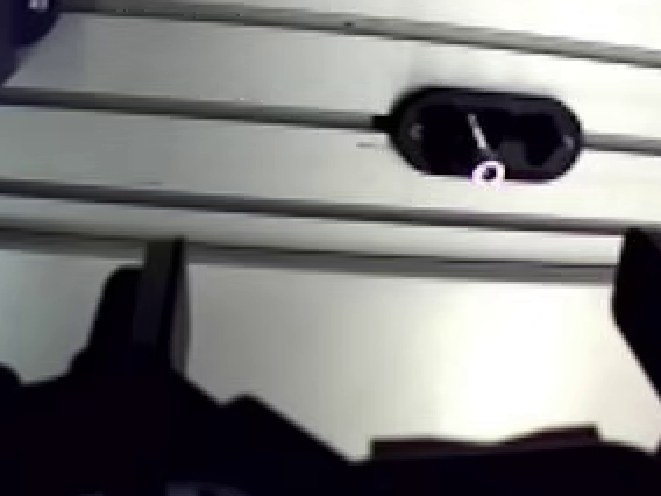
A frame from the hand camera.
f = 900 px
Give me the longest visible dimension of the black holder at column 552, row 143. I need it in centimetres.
About 11.1 cm
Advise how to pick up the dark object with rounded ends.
Grip it gently across its narrower sides
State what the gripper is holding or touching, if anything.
Nothing visible
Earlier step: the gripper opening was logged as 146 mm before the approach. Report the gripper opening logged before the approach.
The gripper opening was logged as 146 mm.
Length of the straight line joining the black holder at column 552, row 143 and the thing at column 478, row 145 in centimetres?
About 4.0 cm
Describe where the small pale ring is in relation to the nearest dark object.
The ring is at the edge of the black object with rounded ends.
